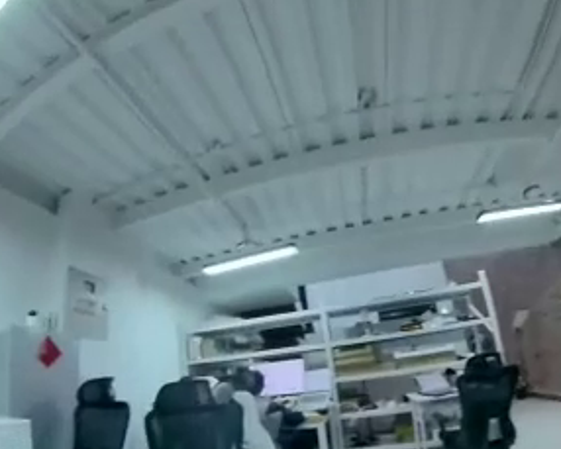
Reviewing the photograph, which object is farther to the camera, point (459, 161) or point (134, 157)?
point (459, 161)

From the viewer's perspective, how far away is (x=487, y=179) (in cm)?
420.0

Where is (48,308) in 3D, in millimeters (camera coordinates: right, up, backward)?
(-2392, -732, -2445)

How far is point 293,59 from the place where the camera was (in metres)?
2.45

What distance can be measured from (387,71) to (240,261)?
10.142 ft

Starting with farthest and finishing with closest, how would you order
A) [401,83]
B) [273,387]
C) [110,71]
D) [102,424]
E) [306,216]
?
[306,216]
[273,387]
[401,83]
[110,71]
[102,424]

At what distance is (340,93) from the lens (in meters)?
2.80

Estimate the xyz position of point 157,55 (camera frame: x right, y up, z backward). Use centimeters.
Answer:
(-91.1, 136.6, -219.8)

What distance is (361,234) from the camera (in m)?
5.21

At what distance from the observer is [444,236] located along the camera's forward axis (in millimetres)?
5478

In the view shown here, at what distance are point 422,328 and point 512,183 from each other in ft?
9.06

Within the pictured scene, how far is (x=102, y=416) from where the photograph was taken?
142.6 centimetres

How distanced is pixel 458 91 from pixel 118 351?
4.70 meters

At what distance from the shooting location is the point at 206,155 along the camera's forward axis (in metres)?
3.30

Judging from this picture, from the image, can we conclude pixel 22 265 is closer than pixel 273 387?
Yes

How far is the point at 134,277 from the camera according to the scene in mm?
3949

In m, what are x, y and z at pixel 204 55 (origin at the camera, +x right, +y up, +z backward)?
(-0.562, 1.359, -2.289)

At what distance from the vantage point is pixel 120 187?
346.1cm

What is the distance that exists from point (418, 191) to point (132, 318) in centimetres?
453.4

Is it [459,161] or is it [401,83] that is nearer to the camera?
[401,83]

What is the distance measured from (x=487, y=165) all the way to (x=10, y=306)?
592.5 centimetres

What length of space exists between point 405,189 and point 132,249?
4.10 meters

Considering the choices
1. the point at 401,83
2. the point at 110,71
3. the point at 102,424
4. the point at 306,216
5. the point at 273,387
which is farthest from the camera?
the point at 306,216
